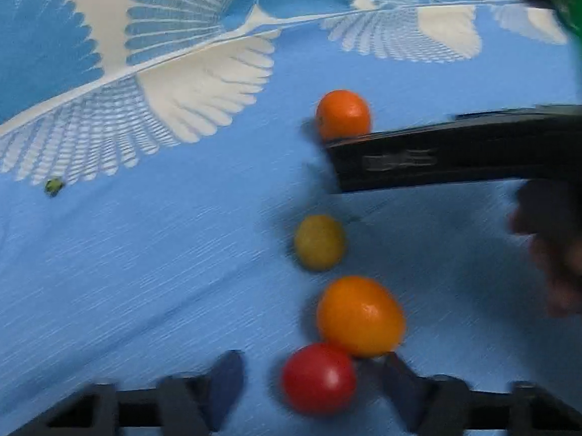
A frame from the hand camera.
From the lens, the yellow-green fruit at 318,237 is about 18 centimetres away.
